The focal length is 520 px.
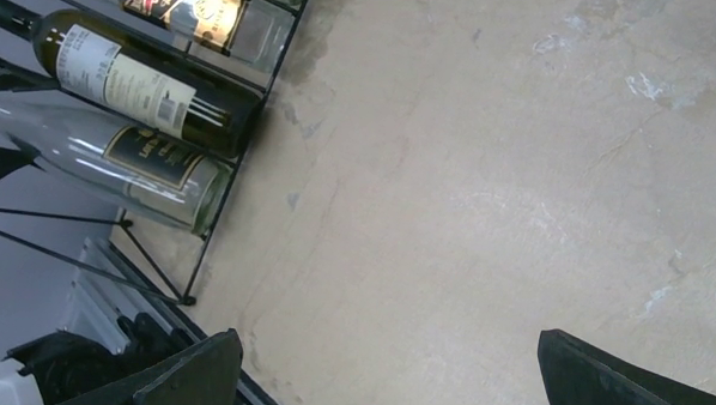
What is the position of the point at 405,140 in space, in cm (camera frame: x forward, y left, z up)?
(44.2, -4.1, 5.2)

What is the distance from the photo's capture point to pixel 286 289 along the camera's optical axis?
511 mm

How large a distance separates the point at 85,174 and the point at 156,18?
0.168 m

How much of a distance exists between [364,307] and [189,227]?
21.9 centimetres

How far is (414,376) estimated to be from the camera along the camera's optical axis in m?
0.401

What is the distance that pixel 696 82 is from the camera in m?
0.301

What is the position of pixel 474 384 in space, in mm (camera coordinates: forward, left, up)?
(367, -84, -131)

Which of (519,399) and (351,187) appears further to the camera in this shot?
(351,187)

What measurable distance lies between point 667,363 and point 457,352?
142 mm

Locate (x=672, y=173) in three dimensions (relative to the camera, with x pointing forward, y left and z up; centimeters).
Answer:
(30.2, -19.2, 1.8)

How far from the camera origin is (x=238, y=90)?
0.533 metres

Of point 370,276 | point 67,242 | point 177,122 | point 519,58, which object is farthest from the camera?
point 67,242

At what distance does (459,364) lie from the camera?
0.378m

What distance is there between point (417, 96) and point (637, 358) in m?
0.261

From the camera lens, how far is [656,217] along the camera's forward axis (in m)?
0.304

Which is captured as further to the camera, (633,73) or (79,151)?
(79,151)

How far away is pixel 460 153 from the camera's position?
40.5 centimetres

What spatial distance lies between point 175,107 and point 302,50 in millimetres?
139

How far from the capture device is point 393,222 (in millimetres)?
437

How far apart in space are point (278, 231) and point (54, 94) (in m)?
0.272

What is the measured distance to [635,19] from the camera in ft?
1.086

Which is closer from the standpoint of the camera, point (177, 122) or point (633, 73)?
point (633, 73)

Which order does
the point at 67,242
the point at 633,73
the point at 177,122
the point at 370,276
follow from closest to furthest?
the point at 633,73 < the point at 370,276 < the point at 177,122 < the point at 67,242
